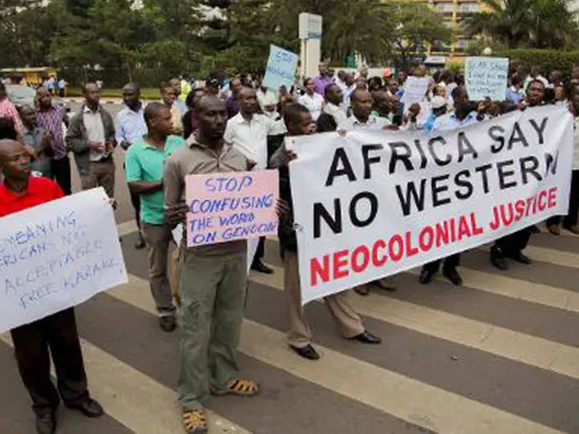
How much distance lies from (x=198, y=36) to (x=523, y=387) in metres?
46.6

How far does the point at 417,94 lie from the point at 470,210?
23.6 ft

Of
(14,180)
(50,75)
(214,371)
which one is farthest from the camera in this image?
(50,75)

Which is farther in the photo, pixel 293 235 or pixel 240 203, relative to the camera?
pixel 293 235

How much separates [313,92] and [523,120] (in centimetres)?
691

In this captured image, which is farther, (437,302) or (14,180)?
(437,302)

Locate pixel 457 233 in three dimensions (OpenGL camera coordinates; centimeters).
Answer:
(148, -15, -541)

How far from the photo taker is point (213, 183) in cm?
338

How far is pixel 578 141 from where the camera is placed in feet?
23.8

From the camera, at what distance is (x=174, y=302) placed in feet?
16.7

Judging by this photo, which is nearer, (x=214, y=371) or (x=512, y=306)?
(x=214, y=371)

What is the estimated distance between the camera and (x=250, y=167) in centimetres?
431

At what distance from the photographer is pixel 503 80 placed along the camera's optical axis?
8.37 metres

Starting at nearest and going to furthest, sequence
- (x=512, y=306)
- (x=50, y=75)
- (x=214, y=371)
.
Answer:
(x=214, y=371), (x=512, y=306), (x=50, y=75)

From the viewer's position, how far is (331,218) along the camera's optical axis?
4422 mm

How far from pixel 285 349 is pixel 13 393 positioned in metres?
1.92

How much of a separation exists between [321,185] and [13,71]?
144 ft

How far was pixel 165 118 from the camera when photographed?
4513mm

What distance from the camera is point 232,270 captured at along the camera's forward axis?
3.59 metres

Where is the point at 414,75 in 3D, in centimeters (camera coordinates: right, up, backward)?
(274, 309, -1336)

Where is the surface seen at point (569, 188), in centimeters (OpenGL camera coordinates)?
(292, 29, -639)

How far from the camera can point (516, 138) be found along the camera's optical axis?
19.3 feet

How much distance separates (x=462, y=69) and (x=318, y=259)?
35.5 meters
